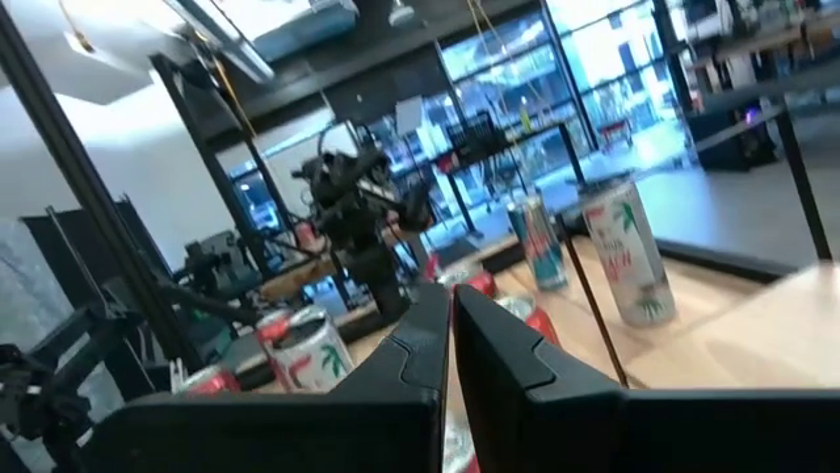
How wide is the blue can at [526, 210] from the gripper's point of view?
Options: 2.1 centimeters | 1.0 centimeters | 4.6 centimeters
4.6 centimeters
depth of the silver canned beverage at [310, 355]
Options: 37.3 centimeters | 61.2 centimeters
37.3 centimeters
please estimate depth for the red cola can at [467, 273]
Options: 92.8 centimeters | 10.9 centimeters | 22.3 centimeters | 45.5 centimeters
45.5 centimeters
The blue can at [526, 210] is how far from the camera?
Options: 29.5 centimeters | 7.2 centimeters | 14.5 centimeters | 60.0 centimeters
60.0 centimeters
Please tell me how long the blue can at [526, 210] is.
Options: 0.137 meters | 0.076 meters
0.137 meters
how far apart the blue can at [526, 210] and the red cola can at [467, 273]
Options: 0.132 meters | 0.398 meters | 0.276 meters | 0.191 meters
0.191 meters
